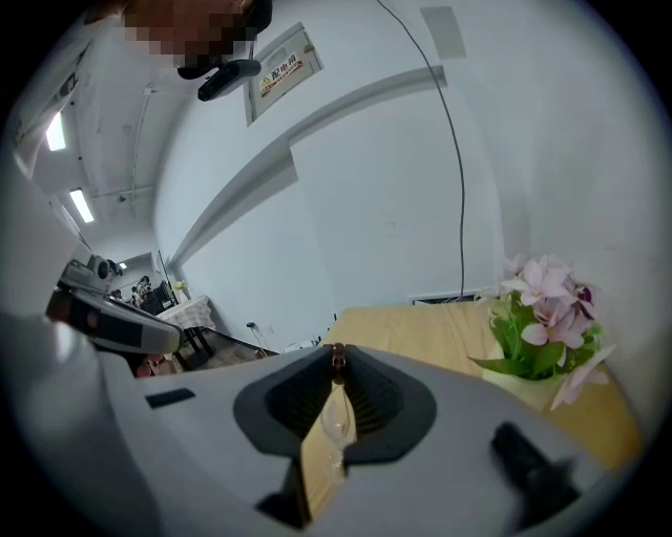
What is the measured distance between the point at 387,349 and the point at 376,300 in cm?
35.0

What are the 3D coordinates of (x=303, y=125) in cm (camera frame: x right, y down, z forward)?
(-13.9, -58.2, 51.2)

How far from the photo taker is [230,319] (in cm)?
164.4

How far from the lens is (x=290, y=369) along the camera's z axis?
6.9cm

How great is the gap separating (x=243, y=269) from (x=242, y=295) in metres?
0.301

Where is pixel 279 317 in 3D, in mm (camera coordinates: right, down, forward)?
(-447, 383, 1148)

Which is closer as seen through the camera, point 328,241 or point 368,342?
point 368,342

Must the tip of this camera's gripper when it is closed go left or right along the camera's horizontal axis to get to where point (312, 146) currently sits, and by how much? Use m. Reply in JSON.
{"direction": "left", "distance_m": 0.098}

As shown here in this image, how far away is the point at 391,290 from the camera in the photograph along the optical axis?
2.020 ft

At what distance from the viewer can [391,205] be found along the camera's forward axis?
51.7cm

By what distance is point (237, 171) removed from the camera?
70.1cm

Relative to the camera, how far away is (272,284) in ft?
3.482

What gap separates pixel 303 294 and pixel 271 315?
1.510ft

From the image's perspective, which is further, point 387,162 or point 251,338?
point 251,338

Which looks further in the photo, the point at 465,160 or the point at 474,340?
the point at 465,160

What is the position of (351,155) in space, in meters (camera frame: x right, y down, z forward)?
(0.048, -0.411, 0.511)

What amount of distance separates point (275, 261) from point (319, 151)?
2.260ft

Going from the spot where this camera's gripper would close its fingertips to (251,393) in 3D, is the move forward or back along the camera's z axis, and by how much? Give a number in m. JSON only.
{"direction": "back", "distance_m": 0.062}

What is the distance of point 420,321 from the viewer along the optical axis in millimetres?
372

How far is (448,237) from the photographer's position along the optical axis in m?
0.468

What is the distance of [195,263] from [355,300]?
223.2cm

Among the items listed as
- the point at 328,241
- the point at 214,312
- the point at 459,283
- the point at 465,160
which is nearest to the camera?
the point at 465,160

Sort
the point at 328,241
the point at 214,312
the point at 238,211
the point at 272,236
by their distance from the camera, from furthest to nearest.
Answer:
the point at 214,312 → the point at 238,211 → the point at 272,236 → the point at 328,241

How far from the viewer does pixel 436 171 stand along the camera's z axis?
41.9 centimetres

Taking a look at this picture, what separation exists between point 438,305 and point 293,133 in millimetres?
850

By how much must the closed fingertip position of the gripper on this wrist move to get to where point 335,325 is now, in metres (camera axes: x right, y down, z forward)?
(-0.001, 0.122, 0.353)

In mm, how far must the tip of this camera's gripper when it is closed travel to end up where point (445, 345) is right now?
304
